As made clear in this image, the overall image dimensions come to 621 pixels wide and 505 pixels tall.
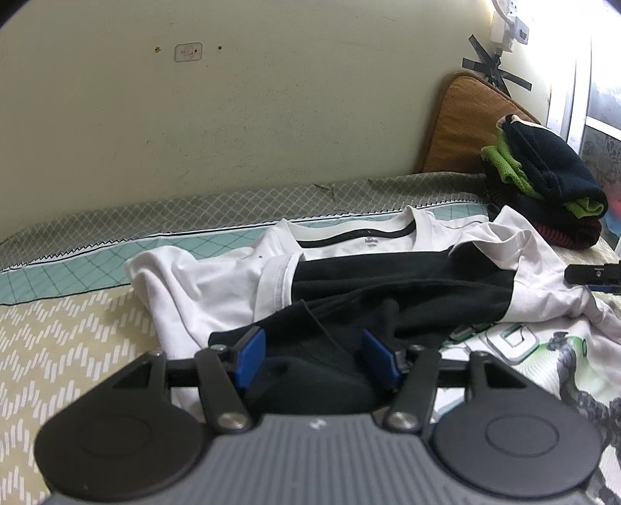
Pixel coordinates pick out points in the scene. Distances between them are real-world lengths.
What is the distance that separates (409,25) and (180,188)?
16.56 inches

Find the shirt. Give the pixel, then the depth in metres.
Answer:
(388, 284), 0.174 metres

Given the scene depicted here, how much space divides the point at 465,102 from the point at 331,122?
0.240m

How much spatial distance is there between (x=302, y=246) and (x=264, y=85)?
22.3 centimetres

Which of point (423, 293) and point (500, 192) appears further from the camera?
point (500, 192)

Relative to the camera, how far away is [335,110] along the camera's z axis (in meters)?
0.369

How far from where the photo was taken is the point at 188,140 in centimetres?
32.8

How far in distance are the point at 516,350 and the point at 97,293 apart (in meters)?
0.352

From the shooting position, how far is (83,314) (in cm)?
18.5

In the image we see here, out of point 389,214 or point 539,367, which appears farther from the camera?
point 389,214

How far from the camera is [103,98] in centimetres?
25.0

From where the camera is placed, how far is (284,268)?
20.5cm

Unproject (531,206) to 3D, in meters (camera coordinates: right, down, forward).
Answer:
(0.313, -0.083, 0.331)

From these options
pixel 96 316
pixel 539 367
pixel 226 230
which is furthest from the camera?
pixel 226 230

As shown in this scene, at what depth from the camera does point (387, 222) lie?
0.329 meters

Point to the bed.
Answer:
(58, 342)

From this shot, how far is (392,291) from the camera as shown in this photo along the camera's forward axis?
6.83 inches

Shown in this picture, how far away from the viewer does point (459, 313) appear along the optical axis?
0.588ft

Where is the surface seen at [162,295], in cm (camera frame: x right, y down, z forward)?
(-10.1, 2.0, 17.1)
